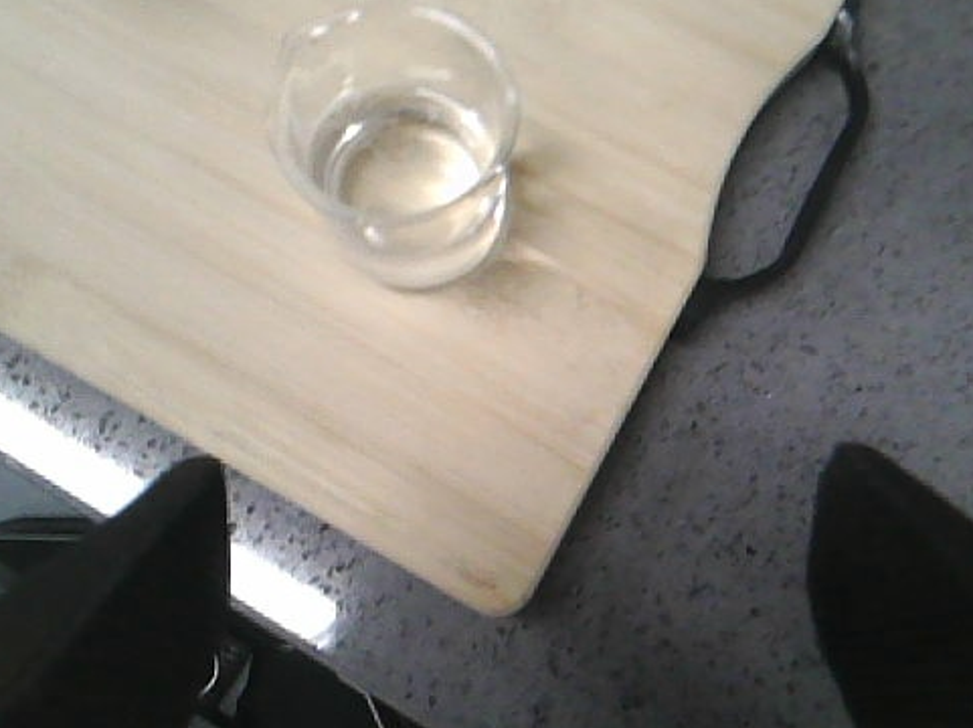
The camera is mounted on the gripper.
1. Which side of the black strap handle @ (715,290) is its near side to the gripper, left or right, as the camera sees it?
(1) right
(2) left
(2) left
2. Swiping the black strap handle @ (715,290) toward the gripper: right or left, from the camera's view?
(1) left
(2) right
(1) left
